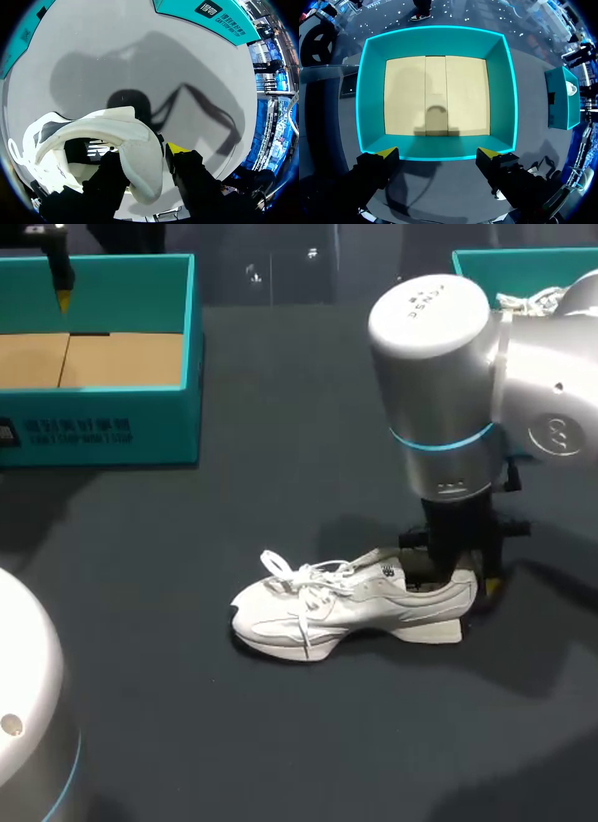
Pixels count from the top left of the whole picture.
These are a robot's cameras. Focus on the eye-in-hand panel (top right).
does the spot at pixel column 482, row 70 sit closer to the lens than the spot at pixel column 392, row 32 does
nope
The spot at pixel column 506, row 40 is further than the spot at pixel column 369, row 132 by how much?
0.130 m
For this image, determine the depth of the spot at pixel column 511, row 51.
0.354 m
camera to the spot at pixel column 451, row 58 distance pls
0.325 m
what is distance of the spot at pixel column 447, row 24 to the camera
0.327 m
